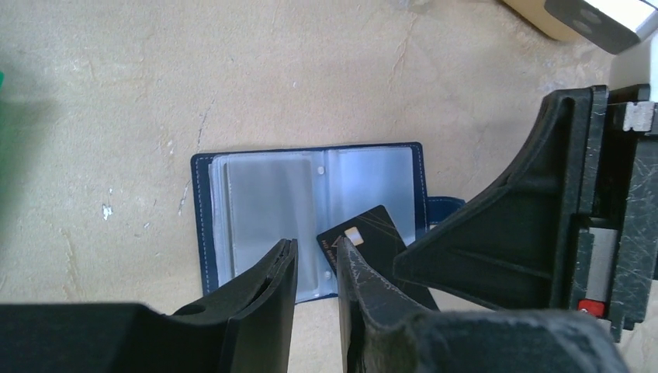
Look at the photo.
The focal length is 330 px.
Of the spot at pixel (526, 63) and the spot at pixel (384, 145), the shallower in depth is the spot at pixel (384, 145).
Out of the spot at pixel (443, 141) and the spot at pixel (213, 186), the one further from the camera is the spot at pixel (443, 141).
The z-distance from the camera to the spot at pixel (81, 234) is 19.1 cm.
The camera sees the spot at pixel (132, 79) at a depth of 19.7 cm.
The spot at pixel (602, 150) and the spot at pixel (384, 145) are 13.0 cm apart.
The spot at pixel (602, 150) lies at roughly 12.6 cm from the camera.
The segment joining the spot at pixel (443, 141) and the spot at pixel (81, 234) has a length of 24.7 cm.
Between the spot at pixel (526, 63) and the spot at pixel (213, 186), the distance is 26.6 cm.
